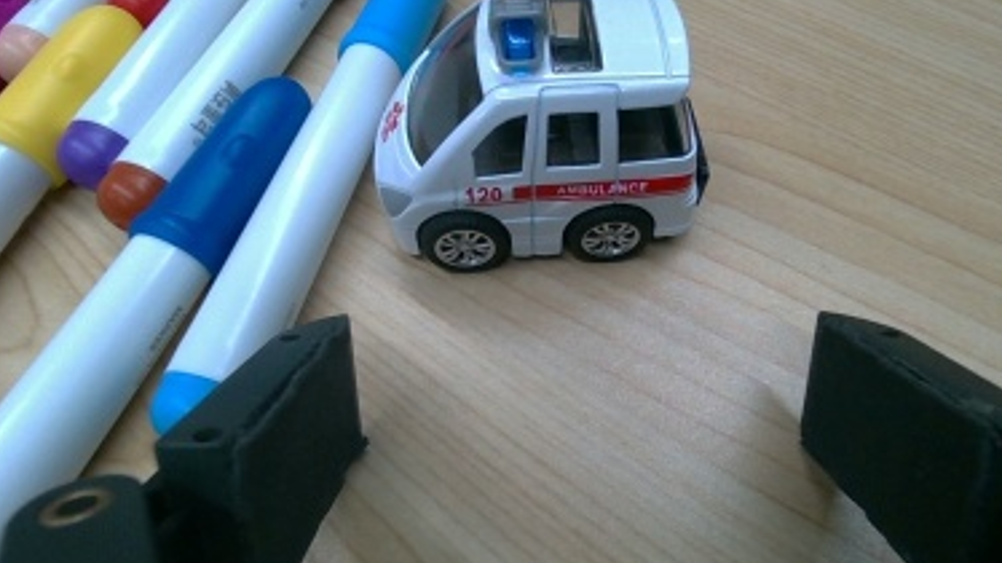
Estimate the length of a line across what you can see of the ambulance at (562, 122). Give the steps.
True size ≈ 6.0 cm
Edge pixels: (376, 138), (693, 112)
Size in the image = √((693 - 376)² + (138 - 112)²) = 318 px
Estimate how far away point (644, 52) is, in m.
0.10
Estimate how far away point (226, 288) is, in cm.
10.4
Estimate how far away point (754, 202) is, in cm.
12.9
